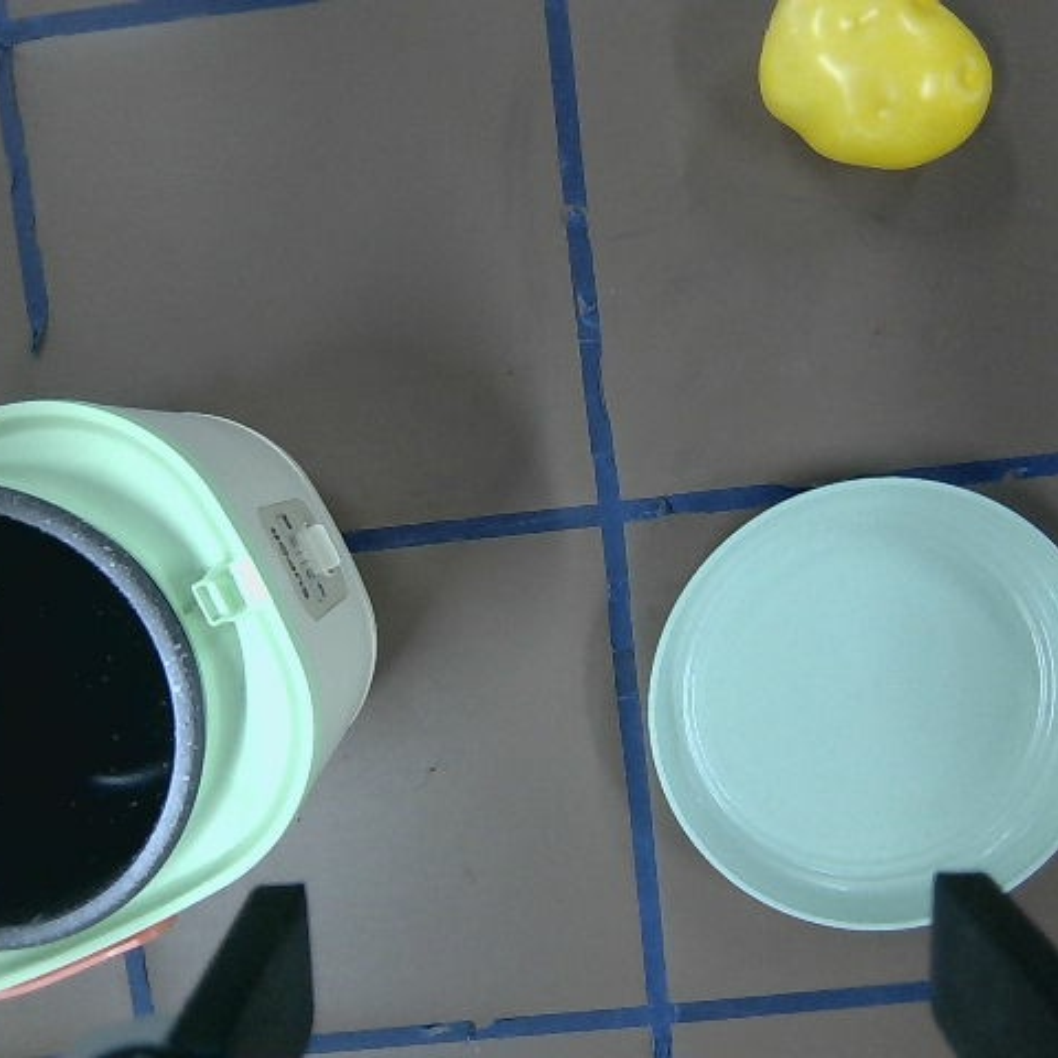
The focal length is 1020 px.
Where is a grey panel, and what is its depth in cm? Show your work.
Position in the image: (296, 560)
Opposite edges: (282, 500), (334, 608)
Span in the image = √((334 - 282)² + (608 - 500)²) = 120 px
Actual span ≈ 4.4 cm
Depth = focal length × actual span / span in the image = 1020 × 4.4 / 120 = 37.4 cm
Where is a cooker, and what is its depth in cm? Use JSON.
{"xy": [71, 708], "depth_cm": 40.9}
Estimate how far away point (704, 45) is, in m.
0.435
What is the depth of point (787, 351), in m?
0.449
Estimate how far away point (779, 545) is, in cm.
44.3
